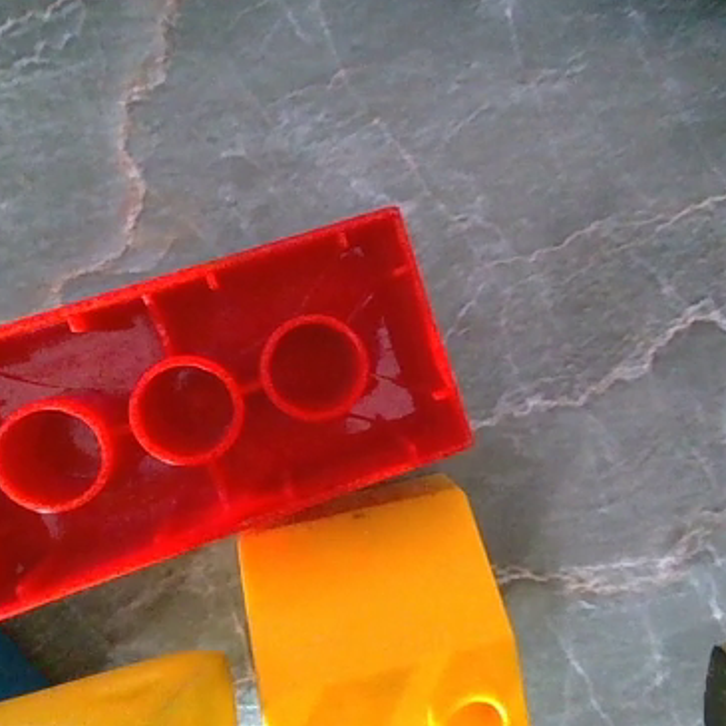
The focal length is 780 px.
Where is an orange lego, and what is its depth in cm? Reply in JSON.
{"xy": [380, 633], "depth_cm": 9.5}
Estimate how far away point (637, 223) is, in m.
0.126
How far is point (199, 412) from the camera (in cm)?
10.4
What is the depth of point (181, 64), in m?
0.109
